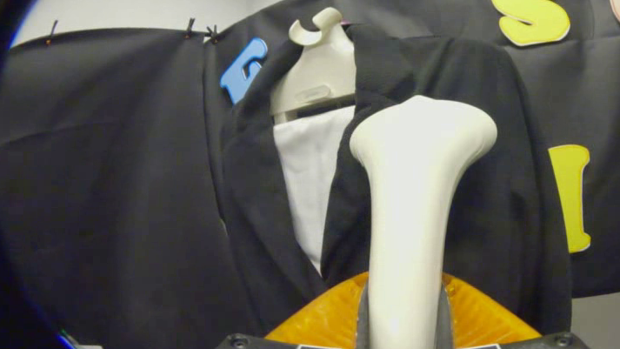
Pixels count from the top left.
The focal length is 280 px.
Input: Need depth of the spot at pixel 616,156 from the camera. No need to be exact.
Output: Maybe 13 inches.
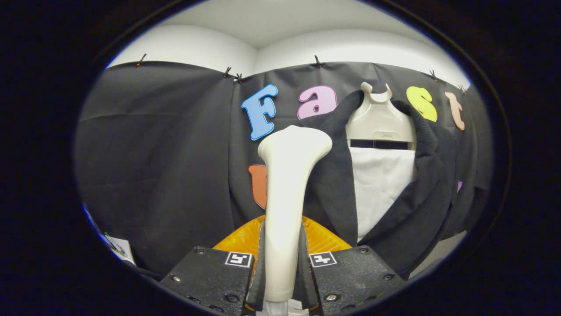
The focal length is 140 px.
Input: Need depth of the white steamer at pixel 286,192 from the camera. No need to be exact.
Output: Maybe 5 inches.
